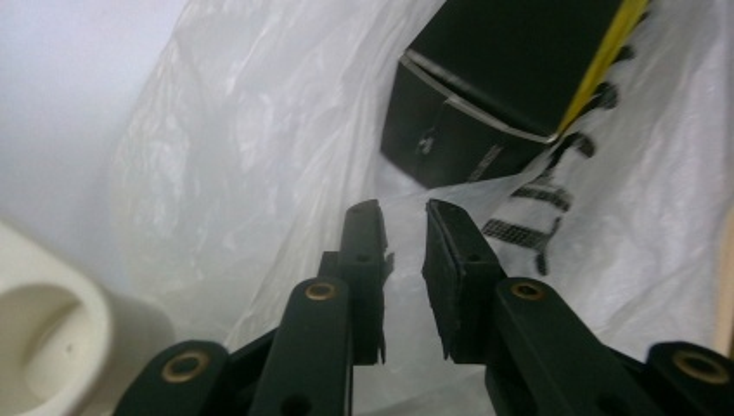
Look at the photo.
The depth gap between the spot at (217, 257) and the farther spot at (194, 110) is 2.9 centimeters.
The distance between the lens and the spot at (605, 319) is 13.2 centimeters.
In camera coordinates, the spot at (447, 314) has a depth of 8.1 centimeters.
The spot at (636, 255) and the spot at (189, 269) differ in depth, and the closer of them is the spot at (189, 269).
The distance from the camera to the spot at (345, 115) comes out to 16.0 centimeters.
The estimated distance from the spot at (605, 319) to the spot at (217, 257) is 13.6 centimeters.
